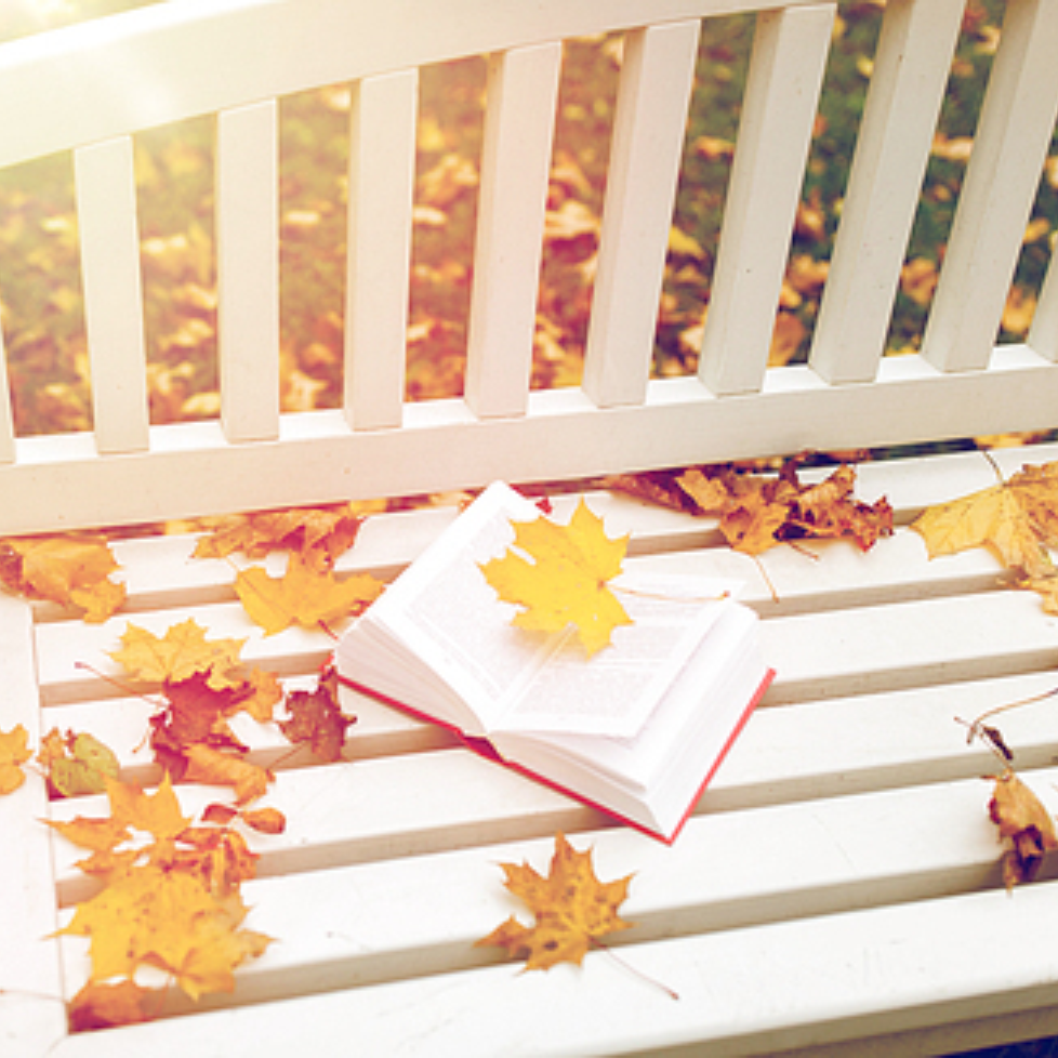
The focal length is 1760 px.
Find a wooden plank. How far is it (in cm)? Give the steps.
Pixel: (637, 209)
Edges: (611, 404), (663, 27)
Apparent size = √((663 - 611)² + (404 - 27)²) = 381 px
Physical size ≈ 25.4 cm
Distance from the camera = focal length × physical size / apparent size = 1760 × 25.4 / 381 = 117.3 cm
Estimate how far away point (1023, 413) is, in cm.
131.4
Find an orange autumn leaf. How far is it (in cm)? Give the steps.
Pixel: (167, 929)
Edges: (76, 913), (264, 946)
Apparent size = √((264 - 76)² + (946 - 913)²) = 191 px
Physical size ≈ 10.4 cm
Distance from the camera = focal length × physical size / apparent size = 1760 × 10.4 / 191 = 95.8 cm
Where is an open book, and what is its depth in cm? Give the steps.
Pixel: (563, 689)
Edges: (361, 615), (738, 728)
Apparent size = √((738 - 361)² + (728 - 615)²) = 394 px
Physical size ≈ 24.0 cm
Distance from the camera = focal length × physical size / apparent size = 1760 × 24.0 / 394 = 107.2 cm
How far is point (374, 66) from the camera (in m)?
1.09
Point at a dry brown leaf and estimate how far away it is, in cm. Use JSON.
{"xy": [1017, 520], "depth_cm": 122.9}
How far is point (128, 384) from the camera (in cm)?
117.6
